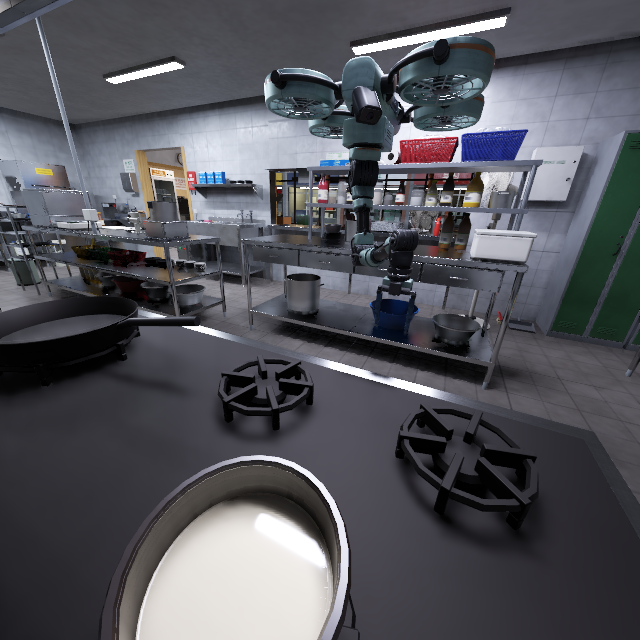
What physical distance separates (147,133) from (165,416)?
6101 millimetres

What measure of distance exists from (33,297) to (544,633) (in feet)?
16.249

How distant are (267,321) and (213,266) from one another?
2.190m

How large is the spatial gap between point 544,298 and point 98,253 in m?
5.153

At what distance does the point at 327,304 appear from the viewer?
2.847 m

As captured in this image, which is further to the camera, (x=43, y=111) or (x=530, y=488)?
(x=43, y=111)

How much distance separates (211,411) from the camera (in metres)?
0.502

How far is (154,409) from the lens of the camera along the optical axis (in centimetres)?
50.2

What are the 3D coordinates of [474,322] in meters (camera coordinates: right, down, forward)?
(1.263, 0.020, 2.216)

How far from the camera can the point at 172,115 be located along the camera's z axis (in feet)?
14.417

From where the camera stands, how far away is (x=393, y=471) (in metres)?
0.399

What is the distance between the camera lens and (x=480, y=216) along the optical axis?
3093mm

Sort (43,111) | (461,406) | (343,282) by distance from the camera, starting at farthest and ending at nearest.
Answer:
(43,111)
(343,282)
(461,406)

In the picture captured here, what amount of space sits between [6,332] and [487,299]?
3900 millimetres

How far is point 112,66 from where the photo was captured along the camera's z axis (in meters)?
3.051

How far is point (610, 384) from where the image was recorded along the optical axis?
6.671ft

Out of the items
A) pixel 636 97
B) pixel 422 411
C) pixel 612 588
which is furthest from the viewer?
pixel 636 97

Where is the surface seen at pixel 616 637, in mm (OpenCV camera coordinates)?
(271, 291, 248)

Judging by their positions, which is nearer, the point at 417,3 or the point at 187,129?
the point at 417,3

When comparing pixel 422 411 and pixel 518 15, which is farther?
pixel 518 15

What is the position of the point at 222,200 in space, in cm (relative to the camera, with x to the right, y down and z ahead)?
(-162.7, -199.4, 452.3)

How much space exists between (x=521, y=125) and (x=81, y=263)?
4.755 m

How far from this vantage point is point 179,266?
9.436ft
